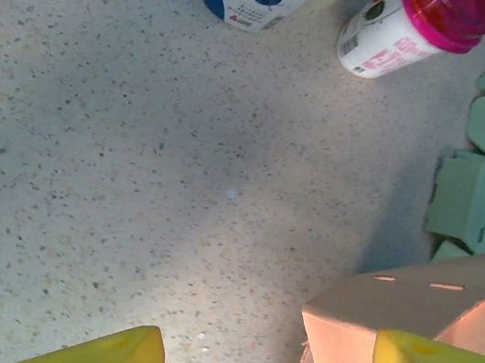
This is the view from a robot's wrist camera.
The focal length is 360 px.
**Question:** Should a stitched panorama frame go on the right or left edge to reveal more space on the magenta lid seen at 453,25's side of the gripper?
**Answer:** Right.

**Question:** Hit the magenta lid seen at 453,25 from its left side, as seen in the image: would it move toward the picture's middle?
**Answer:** No.

